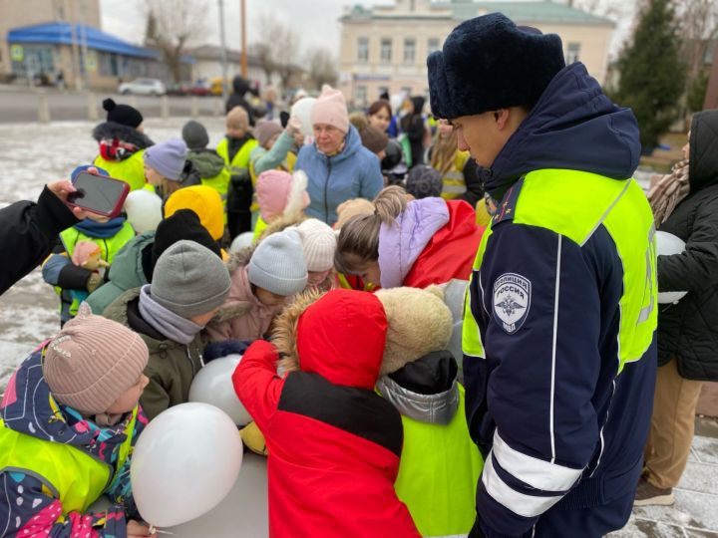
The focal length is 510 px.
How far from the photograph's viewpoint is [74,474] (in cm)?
146

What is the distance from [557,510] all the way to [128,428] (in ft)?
4.39

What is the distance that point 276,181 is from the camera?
3.76 meters

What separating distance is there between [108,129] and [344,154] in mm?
2089

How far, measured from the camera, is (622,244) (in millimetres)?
1167

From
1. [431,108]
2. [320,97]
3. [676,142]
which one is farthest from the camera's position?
[676,142]

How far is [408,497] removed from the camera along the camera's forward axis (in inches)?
61.8

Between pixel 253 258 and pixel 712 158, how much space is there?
2182 millimetres

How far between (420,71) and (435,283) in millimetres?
50402

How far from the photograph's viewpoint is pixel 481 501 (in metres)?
1.29

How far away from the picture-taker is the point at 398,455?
154 centimetres

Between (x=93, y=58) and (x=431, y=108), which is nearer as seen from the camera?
(x=431, y=108)

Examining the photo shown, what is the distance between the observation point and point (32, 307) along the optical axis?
474cm

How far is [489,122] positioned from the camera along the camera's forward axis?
4.25 feet

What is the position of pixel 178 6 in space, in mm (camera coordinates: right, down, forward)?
(-17497, -25402, 49312)

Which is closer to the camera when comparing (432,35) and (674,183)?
(674,183)

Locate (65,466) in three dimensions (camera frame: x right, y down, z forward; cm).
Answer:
(-83, 56, 145)

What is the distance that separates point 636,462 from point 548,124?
98cm

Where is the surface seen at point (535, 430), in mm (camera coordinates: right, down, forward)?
(387, 356, 1122)

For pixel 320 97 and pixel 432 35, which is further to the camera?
pixel 432 35

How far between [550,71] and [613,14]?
47303 millimetres

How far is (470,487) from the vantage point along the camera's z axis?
5.22ft

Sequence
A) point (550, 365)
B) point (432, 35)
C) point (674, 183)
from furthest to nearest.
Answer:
1. point (432, 35)
2. point (674, 183)
3. point (550, 365)
